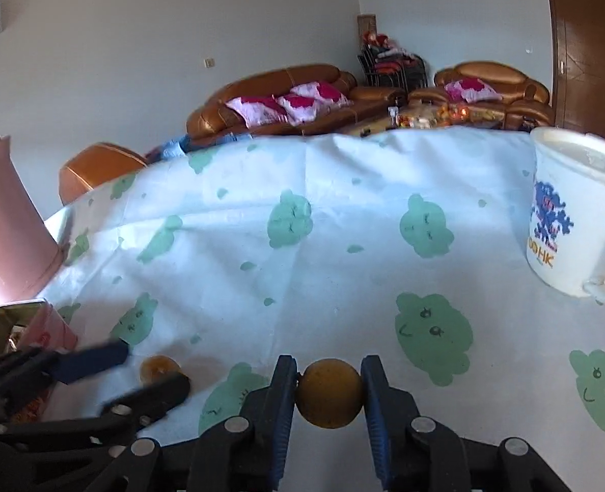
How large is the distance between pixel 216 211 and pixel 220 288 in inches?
4.49

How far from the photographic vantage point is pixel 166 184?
0.348 meters

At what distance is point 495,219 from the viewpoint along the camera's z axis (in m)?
0.230

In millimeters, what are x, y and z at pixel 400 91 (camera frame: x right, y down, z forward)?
(1026, -1732, 3033)

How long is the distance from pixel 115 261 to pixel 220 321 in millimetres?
199

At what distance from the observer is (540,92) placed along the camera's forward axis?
230.8 cm

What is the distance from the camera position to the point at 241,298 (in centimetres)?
21.8

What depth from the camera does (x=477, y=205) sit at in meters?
0.238

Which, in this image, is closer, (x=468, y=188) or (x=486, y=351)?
(x=486, y=351)

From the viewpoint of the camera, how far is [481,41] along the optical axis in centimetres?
272.4

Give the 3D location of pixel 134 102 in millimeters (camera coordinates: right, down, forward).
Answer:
(-1371, -1196, 2088)

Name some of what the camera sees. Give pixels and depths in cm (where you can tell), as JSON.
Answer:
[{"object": "pale cloth", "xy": [323, 260], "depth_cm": 23.7}, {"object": "armchair", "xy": [496, 86], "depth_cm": 253.0}, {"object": "brown leather sofa", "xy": [282, 86], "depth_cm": 273.5}, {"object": "wooden door", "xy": [582, 56]}]

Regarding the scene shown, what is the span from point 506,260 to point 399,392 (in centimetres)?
17.0

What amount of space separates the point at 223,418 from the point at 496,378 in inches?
5.73

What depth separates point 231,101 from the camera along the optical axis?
2.379 meters

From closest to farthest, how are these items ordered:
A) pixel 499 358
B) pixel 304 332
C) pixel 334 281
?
1. pixel 499 358
2. pixel 304 332
3. pixel 334 281

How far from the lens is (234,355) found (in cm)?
17.7

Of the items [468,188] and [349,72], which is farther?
[349,72]
